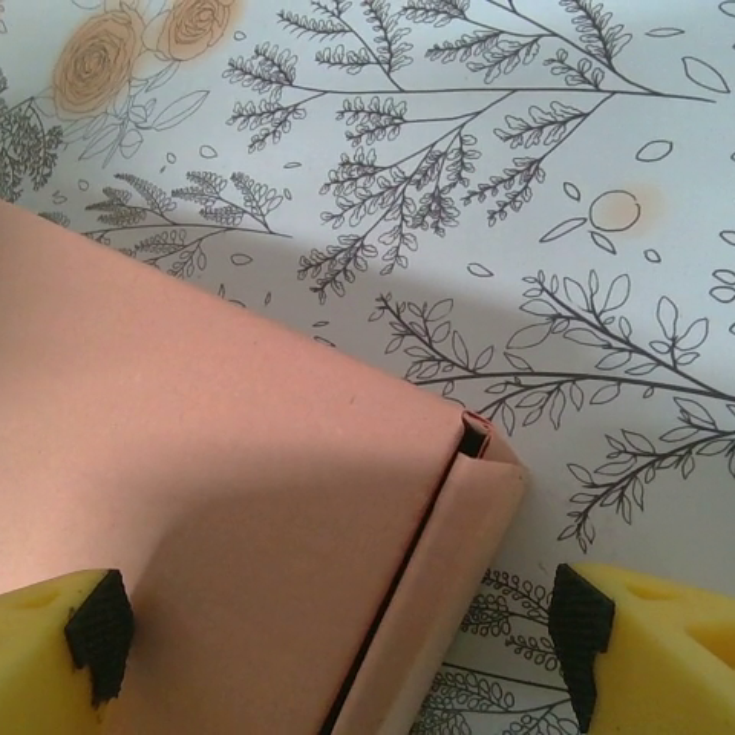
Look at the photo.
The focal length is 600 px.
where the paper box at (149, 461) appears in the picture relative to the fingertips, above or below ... above
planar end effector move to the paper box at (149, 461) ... 3 cm to the left / 1 cm up
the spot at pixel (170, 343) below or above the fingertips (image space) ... above
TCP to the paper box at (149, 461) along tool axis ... 2 cm
